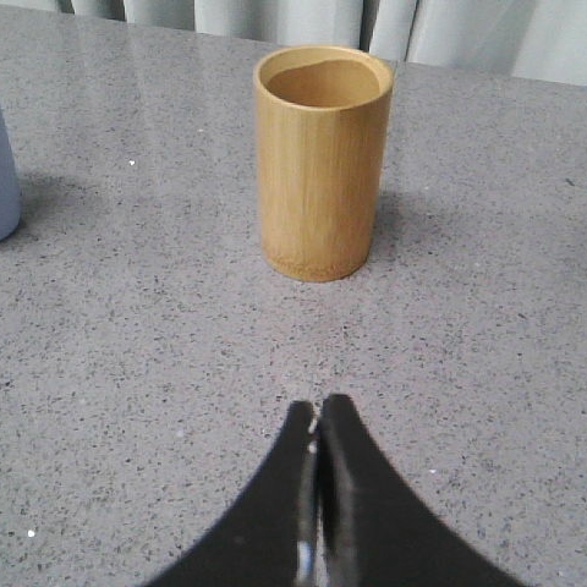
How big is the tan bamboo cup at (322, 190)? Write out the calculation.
Real span ≈ 14.7 cm
Opposite edges: (322, 45), (322, 280)
Apparent span = 280 - 45 = 235 px
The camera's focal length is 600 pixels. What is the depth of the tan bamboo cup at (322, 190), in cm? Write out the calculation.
Depth = focal length × real span / apparent span = 600 × 14.7 / 235 = 37.5 cm
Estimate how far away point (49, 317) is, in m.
0.37
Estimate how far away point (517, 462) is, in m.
0.32
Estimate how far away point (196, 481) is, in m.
0.30
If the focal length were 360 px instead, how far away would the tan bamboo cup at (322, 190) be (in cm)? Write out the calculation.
Depth = focal length × real span / apparent span = 360 × 14.7 / 235 = 22.5 cm
